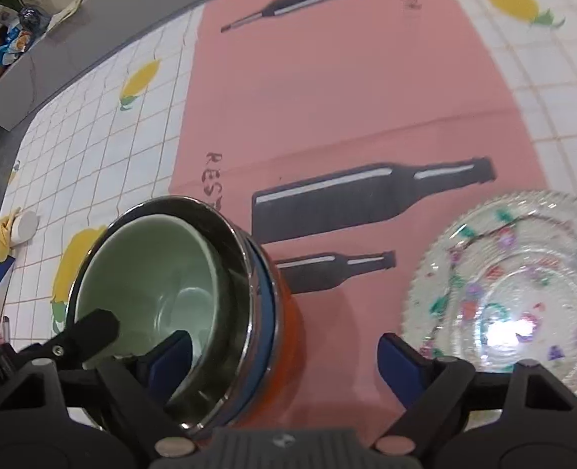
Work out how far the spot at pixel (x=166, y=13) is from the camera's viewpoint.
Answer:
1261 mm
Estimate depth: the spot at pixel (x=356, y=157).
Answer:
250 mm
What's the distance to the spot at pixel (x=55, y=36) from the camera position?
Answer:
1243 mm
How distant is the spot at pixel (x=284, y=236) from the spot at pixel (x=356, y=157)?
Answer:
72 mm
Depth reading at the spot at pixel (x=178, y=140)?
Answer:
332 mm
